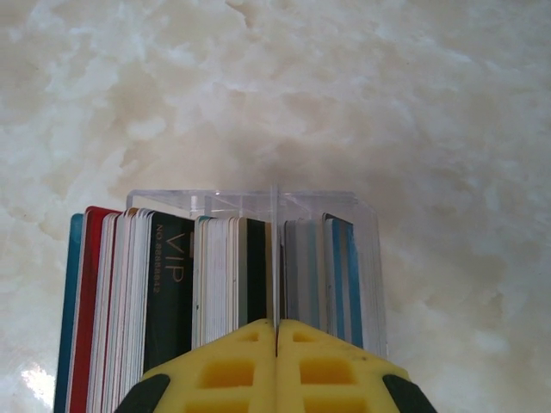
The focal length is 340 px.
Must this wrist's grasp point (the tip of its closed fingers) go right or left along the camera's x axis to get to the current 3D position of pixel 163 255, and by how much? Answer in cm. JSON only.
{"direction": "left", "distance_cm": 4.2}

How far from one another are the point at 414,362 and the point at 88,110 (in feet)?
0.843

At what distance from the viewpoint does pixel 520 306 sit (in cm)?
18.2

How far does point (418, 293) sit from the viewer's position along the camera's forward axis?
0.187m

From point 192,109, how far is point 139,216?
0.120 m

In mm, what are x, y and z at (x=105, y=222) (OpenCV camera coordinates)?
(-63, 4, 124)

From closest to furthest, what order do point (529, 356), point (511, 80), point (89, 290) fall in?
1. point (89, 290)
2. point (529, 356)
3. point (511, 80)

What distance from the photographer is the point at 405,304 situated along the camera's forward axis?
187 mm

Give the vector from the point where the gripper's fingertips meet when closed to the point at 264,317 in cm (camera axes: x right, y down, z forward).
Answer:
(-0.5, 0.7, 4.0)

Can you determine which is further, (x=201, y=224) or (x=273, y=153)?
(x=273, y=153)

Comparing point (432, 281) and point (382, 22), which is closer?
point (432, 281)

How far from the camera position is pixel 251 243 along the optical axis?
0.138m

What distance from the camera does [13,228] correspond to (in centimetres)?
21.6

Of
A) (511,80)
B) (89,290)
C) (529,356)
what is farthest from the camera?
(511,80)

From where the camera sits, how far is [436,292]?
18.7 centimetres

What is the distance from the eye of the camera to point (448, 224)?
194mm

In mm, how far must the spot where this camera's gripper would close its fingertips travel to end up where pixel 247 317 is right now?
38

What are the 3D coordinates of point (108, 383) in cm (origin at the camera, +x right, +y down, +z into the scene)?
(-5.6, 5.8, 11.3)

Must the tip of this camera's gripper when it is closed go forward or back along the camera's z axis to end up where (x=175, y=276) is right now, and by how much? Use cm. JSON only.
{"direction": "forward", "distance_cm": 3.4}

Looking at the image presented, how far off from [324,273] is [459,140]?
129 millimetres

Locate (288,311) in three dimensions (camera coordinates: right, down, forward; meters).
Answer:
(0.005, 0.040, 0.136)

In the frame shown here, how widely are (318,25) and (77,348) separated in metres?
0.228

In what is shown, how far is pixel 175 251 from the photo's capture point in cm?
12.9

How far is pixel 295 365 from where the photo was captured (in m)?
0.068

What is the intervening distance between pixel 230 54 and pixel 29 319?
210 millimetres
